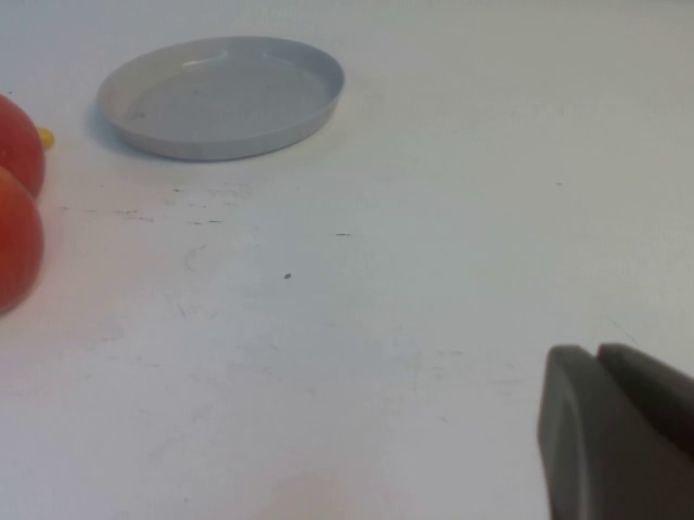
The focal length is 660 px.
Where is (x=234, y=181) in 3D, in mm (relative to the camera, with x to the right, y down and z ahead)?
(-71, -60, 423)

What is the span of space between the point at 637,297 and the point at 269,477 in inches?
7.79

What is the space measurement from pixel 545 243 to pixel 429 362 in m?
0.11

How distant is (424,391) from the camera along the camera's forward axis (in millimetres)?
285

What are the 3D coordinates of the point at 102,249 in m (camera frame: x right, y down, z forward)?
(-0.136, -0.014, 0.372)

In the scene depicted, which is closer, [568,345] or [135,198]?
[568,345]

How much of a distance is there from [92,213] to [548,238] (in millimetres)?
267

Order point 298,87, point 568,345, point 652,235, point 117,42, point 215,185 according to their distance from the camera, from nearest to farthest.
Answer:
point 568,345
point 652,235
point 215,185
point 298,87
point 117,42

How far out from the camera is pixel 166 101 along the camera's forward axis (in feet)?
1.65

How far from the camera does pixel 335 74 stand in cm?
51.1

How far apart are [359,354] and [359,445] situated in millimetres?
50

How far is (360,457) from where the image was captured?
10.26 inches

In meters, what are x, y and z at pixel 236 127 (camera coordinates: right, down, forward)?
(-0.077, -0.105, 0.471)

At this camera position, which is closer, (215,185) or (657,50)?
(215,185)

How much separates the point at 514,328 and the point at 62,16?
0.59m

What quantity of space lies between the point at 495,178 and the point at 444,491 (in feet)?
0.74

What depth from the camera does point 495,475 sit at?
9.94 inches

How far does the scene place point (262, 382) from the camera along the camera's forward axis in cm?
29.2

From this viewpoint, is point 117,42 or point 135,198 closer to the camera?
point 135,198

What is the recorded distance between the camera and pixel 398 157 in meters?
0.44

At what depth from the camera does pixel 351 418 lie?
275mm

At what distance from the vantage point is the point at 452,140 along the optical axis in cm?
45.2

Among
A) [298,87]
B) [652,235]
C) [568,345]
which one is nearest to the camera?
[568,345]
